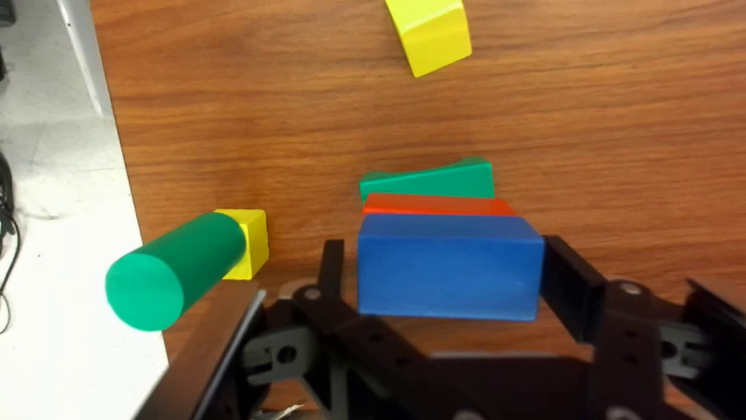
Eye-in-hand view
Length of the green cylinder? Tell me briefly.
Answer: 2.5 in or so.
which of the orange-red block @ [436, 203] and the green cylinder does the camera see from farther away
Answer in a sentence.
Answer: The orange-red block is further away.
How far apart, point to point, are the green cylinder @ [174, 268] and the orange-red block @ [436, 203]? Tell me briefly.
Answer: Close to 4.0 in.
The blue block @ [449, 272] or the yellow block @ [255, 244], farther from camera? Answer in a sentence.
Answer: The yellow block lies farther out.
what is distance between the yellow block @ [255, 244] and the blue block @ [449, 272]
Tell me briefly.
Answer: Approximately 4.6 in.
Does the green cylinder measure less than 2 in from side to side?
Answer: yes
